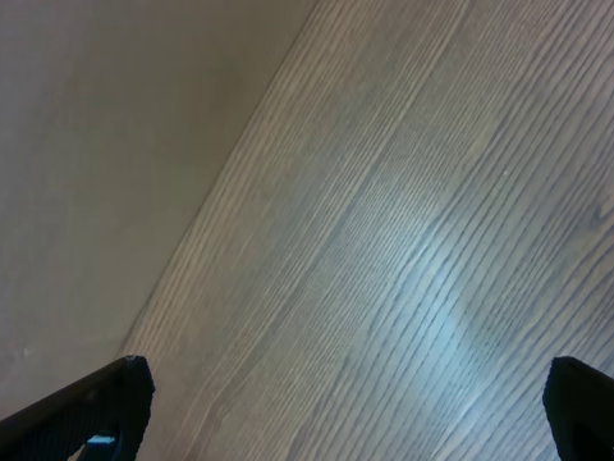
<question>Checking: how far is the spot at pixel (393, 295) from my camera right now (centimeters)? A rough figure will do. Answer in JSON.</question>
<answer>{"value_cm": 41}</answer>
<question>Checking: how far is the spot at pixel (289, 32) from my camera right now (centimeters)? A rough figure will do. Answer in JSON.</question>
<answer>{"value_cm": 48}</answer>
<question>Checking: how far is the spot at pixel (518, 233) from my camera right now (centimeters)? A rough figure will do. Answer in JSON.</question>
<answer>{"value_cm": 37}</answer>
